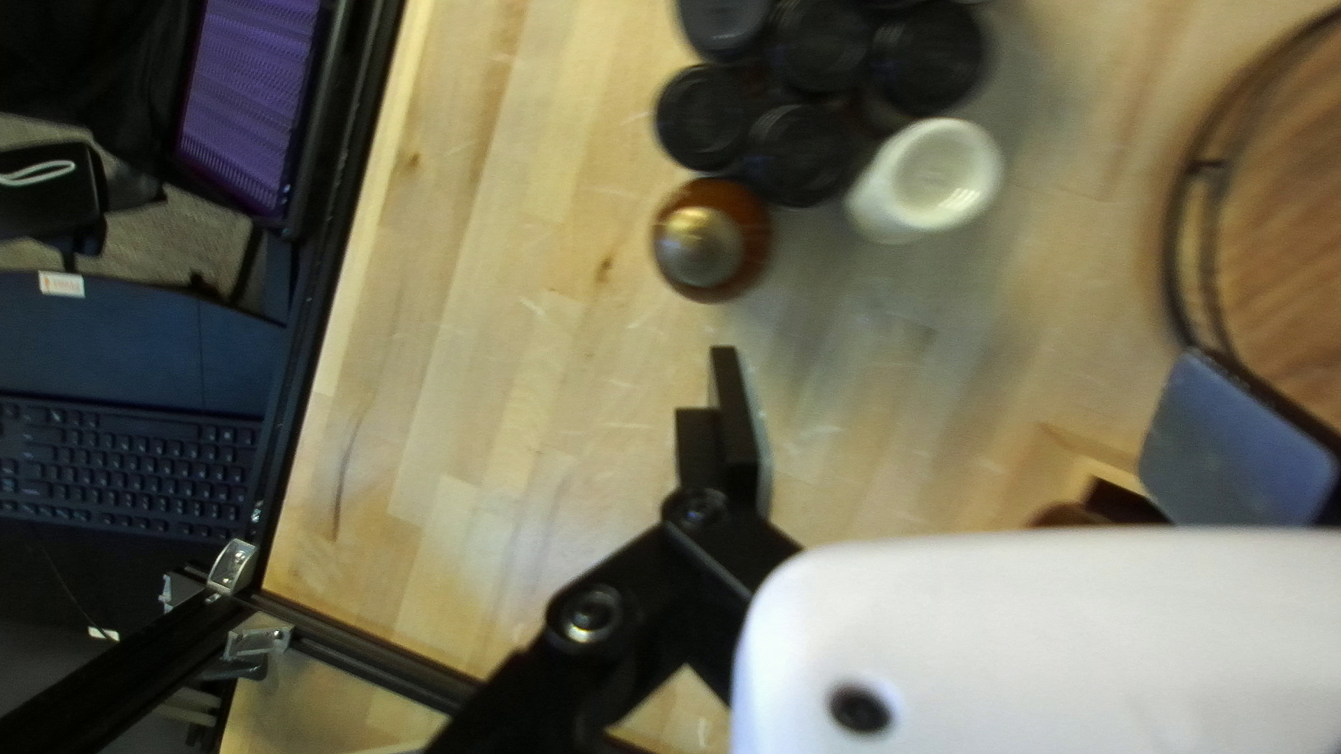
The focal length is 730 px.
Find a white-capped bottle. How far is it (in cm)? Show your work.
Location: (925, 183)
Opposite edges: (900, 131), (945, 230)
Span in pixels = sqrt((945 - 900)^2 + (230 - 131)^2) = 109 px
Real span ≈ 4.2 cm
Depth = focal length * real span / span in pixels = 730 * 4.2 / 109 = 28.1 cm
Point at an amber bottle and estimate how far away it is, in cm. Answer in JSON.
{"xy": [713, 241], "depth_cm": 27.7}
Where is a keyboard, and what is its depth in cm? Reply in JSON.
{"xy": [126, 468], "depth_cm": 73.4}
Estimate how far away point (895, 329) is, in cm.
42.5
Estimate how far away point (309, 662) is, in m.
0.525
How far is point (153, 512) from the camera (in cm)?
73.5
